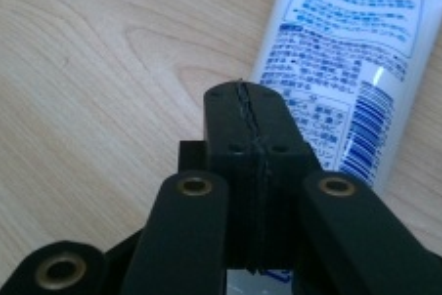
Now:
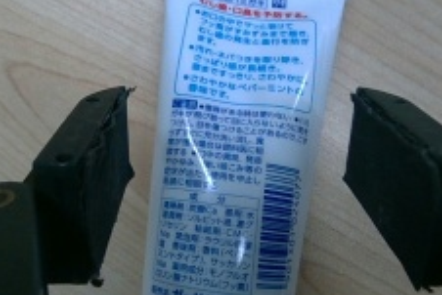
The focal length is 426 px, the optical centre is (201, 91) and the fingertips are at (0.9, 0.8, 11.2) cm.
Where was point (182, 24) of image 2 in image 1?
out of view
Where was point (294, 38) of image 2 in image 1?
[400, 3]
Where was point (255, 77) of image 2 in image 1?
[359, 23]
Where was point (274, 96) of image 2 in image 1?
[376, 36]
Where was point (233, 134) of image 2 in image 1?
[332, 55]
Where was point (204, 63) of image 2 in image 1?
[313, 5]
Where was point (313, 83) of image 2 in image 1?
[416, 37]
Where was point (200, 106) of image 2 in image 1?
[305, 31]
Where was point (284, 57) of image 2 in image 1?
[389, 14]
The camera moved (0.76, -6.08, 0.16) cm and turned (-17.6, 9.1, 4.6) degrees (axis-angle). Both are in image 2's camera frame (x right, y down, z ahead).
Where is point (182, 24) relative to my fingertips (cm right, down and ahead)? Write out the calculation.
In image 1: out of view, so can't triangulate
Depth ≈ 13.3 cm
Right of the camera = (x − centre x) × depth / focal length = (182 − 201) × 13.3 / 426 = -0.6 cm
Down from the camera = (y − centre y) × depth / focal length = (24 − 91) × 13.3 / 426 = -2.1 cm
From the fingertips = (right, down, depth) − fingertips = (-0.6, -2.1, 13.3) − (0.9, 0.8, 11.2) = (-1.5, -2.9, 2.1) cm
Between the fingers? no
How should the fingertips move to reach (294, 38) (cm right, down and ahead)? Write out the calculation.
In image 1: (400, 3)
Lens distortion: small
Corrected for the turn = (400, 3) rotated by (17.6, -9.1, -4.6) degrees = (328, -152)
Shift in y = -152 − 38 = -190 px
Pixels from centre = -152 − 91 = -243 px
Depth = (focal length × move down − pixels from centre × move ahead) / shift = (426 × (-6.08) − (-243) × 0.16) / (-190) = (-2590.08 − (-38.88)) / (-190) = -2551.2 / (-190) = 13.4 cm
Right of the camera = (x − centre x) × depth / focal length = (294 − 201) × 13.4 / 426 = 2.9 cm
Down from the camera = (y − centre y) × depth / focal length = (38 − 91) × 13.4 / 426 = -1.7 cm
From the fingertips = (right, down, depth) − fingertips = (2.9, -1.7, 13.4) − (0.9, 0.8, 11.2) = (2.0, -2.5, 2.2) cm
Between the fingers? no
